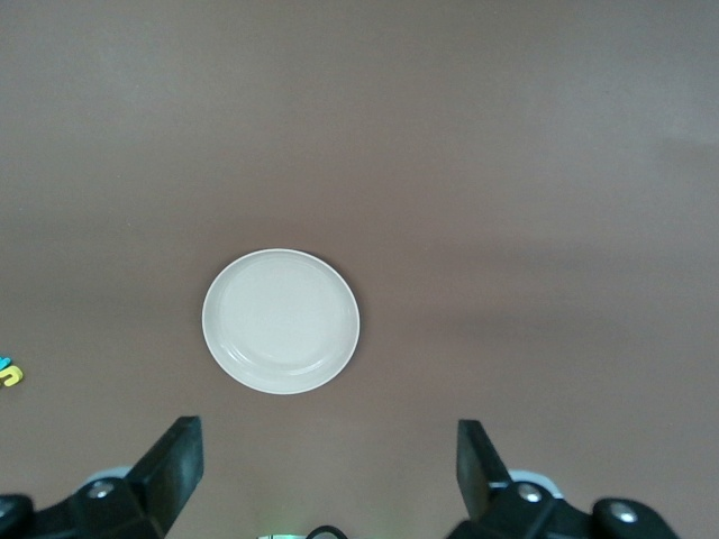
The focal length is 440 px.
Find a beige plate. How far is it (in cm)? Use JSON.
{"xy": [280, 321], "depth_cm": 57.1}
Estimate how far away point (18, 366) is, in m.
0.591
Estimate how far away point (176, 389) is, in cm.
60.3
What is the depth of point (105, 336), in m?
0.580
